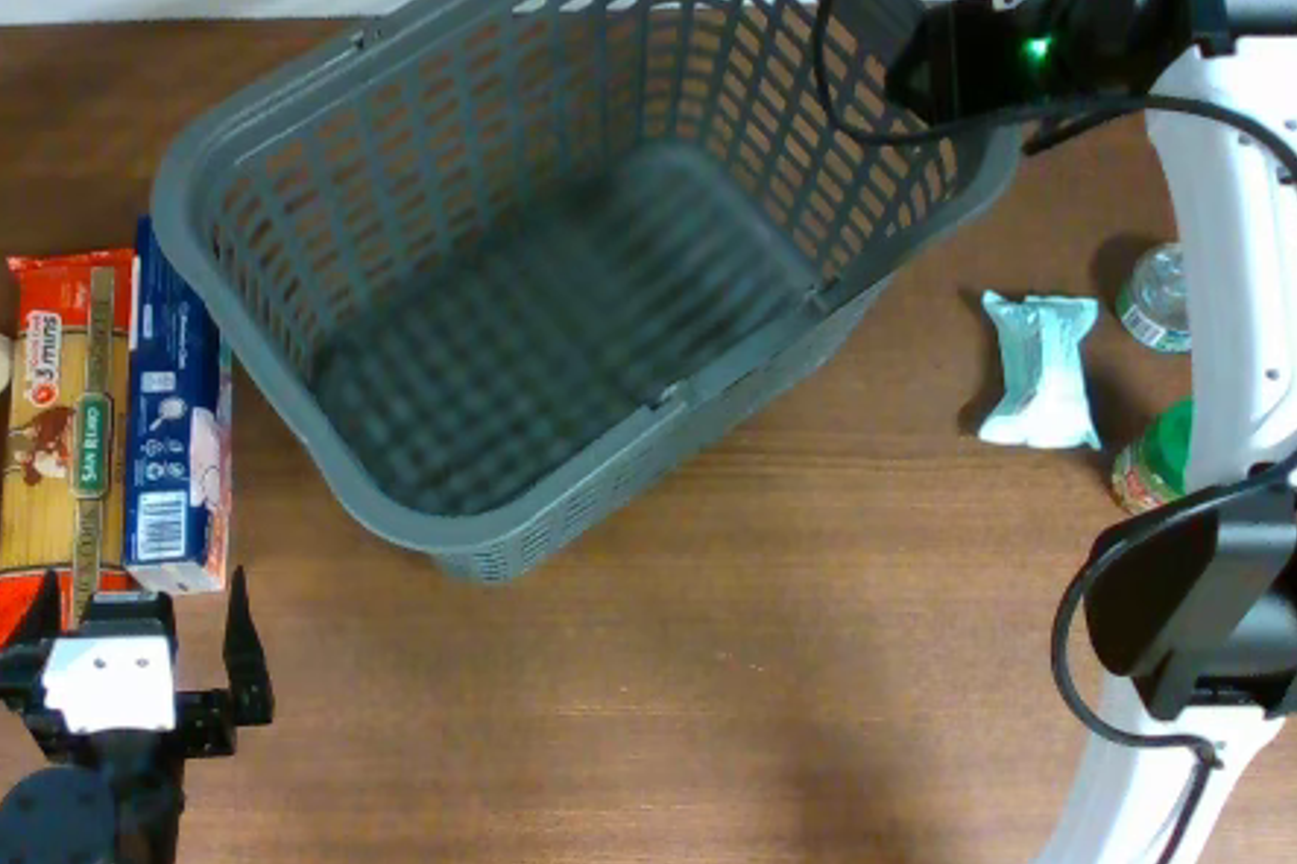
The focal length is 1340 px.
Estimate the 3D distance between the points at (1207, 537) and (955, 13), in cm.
33.0
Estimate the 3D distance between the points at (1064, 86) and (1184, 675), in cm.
29.4
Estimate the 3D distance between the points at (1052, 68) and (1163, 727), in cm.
31.9
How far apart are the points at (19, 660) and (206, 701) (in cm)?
10.3
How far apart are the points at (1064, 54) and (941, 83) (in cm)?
8.0
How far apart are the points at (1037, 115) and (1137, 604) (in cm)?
29.7
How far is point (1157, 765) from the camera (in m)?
0.580
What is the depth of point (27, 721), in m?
0.693
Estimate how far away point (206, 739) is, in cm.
72.9
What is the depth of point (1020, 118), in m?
0.710
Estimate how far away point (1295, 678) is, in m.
0.538
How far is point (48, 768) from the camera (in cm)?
60.6
